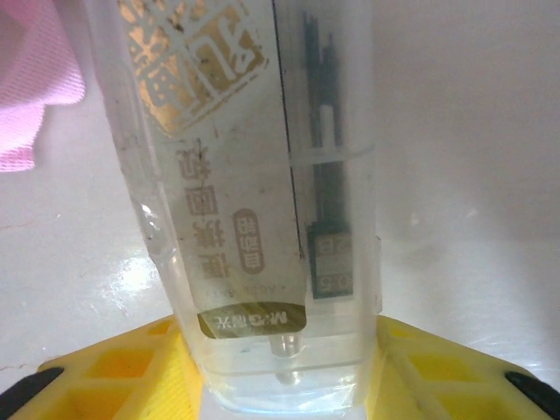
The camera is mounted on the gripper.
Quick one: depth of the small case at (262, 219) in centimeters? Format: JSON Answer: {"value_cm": 6.7}
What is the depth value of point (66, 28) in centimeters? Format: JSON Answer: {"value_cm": 10.4}
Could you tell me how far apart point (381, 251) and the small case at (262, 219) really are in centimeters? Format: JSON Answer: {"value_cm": 6.2}
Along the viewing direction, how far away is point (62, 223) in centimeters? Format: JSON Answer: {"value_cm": 13.3}
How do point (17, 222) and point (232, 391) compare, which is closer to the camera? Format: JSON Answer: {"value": "point (232, 391)"}
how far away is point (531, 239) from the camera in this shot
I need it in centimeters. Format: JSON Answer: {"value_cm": 10.4}
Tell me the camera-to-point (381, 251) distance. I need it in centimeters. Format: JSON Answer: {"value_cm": 11.4}
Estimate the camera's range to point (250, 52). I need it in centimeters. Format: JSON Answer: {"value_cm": 5.6}
